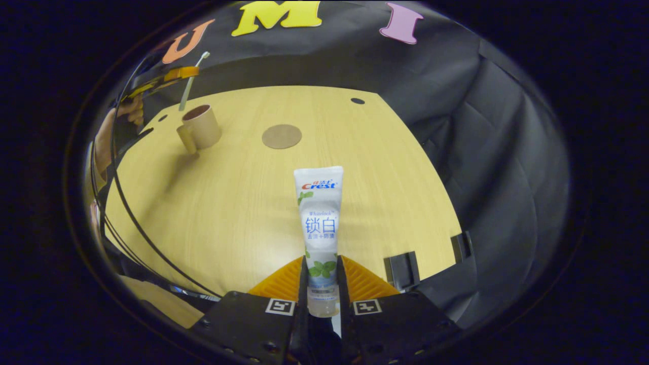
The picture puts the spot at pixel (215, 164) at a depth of 25.2 cm.
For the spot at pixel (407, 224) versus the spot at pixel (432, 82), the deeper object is the spot at pixel (432, 82).
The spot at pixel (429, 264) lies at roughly 20.0 cm from the camera.
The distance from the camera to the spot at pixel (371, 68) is 42.5 cm.
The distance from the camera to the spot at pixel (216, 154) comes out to 26.6 cm.
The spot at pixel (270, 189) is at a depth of 24.3 cm.
